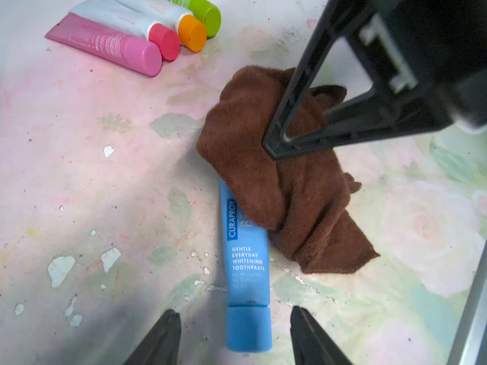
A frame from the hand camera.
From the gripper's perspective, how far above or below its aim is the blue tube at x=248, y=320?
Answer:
down: 3.1 cm
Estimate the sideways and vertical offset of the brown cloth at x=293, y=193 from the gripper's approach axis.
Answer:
right: 3.7 cm / up: 2.7 cm
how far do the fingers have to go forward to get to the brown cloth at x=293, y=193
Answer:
roughly 5.6 cm
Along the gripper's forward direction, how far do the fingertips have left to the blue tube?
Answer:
roughly 1.4 cm
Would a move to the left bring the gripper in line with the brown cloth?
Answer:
no
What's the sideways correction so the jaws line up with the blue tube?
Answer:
right: 0.7 cm
